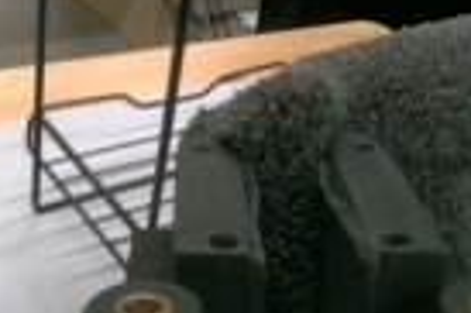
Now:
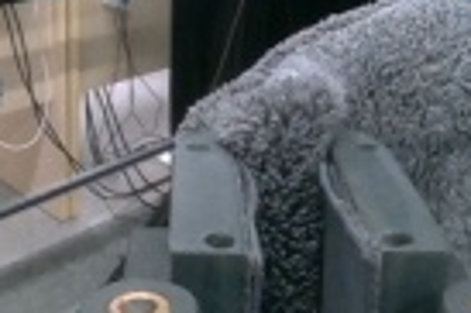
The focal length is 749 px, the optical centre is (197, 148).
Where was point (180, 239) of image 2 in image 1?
on the gripper
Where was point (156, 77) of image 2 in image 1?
out of view
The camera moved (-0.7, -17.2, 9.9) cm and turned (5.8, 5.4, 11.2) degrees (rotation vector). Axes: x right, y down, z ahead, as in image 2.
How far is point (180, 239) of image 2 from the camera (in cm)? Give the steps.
Match in image 1: it moves with the camera, so can't triangulate
Estimated depth ≈ 7.9 cm
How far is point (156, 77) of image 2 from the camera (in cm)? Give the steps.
Match in image 1: out of view, so can't triangulate
Estimated depth ≈ 185.9 cm
